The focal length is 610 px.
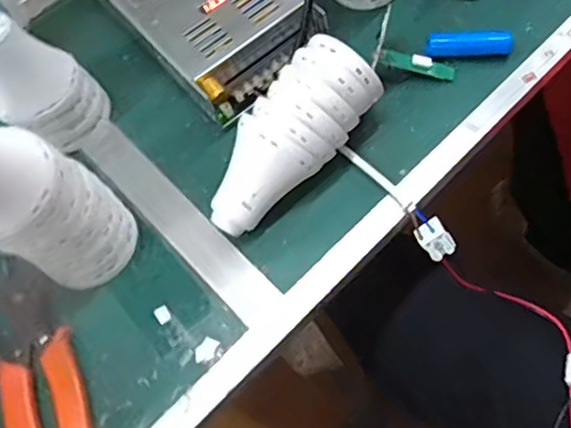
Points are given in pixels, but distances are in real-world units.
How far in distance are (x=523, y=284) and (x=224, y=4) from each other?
0.855 meters

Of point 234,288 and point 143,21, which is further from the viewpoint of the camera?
point 143,21

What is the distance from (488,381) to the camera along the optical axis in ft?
1.736

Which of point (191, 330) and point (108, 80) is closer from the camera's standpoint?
point (191, 330)

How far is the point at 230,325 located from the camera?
0.429 meters

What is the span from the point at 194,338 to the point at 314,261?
9.4 cm

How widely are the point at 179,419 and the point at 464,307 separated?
26.2cm

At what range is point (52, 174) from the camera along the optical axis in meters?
0.380

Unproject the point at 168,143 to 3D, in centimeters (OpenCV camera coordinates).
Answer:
(-9.0, -5.7, 50.2)

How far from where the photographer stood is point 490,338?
1.751 ft

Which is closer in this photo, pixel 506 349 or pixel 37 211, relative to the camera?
pixel 37 211

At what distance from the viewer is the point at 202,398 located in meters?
0.416

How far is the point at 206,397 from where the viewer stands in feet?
1.364

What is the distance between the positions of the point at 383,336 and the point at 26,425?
286mm

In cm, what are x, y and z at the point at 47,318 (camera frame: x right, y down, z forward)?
(-15.9, 6.9, 45.8)

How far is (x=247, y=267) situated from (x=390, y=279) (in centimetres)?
16.9

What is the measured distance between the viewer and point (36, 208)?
0.371 m

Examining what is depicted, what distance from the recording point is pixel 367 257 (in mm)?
433

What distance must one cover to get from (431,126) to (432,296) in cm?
16.8

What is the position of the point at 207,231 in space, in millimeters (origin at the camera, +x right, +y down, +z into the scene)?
(-54, 12, 460)

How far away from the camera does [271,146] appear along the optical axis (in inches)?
16.19

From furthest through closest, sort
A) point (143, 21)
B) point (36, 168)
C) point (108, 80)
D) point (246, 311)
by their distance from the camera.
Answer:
point (108, 80) > point (143, 21) > point (246, 311) > point (36, 168)

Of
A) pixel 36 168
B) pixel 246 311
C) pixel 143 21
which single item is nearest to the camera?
pixel 36 168
